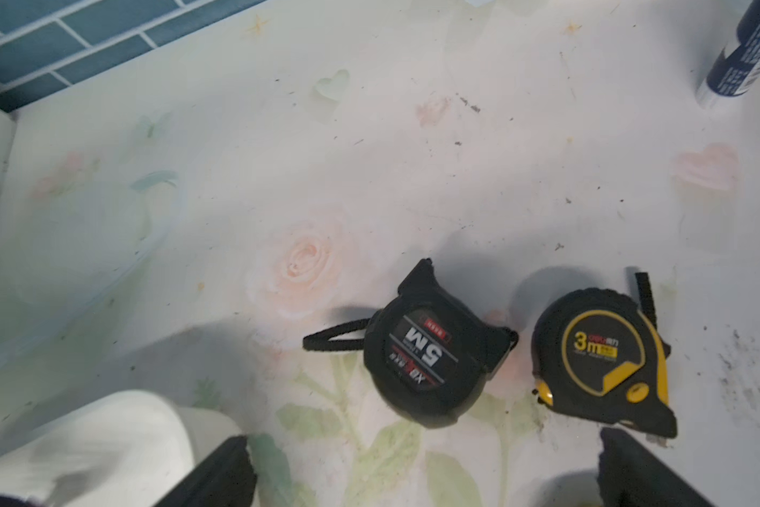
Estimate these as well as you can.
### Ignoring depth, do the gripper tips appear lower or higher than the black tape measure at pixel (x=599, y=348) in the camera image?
Lower.

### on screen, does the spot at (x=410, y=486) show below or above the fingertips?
Below.

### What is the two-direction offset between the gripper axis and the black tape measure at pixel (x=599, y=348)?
8.9 cm to the right, 3.7 cm down.

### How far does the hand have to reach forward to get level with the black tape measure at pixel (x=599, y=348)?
7.7 cm.

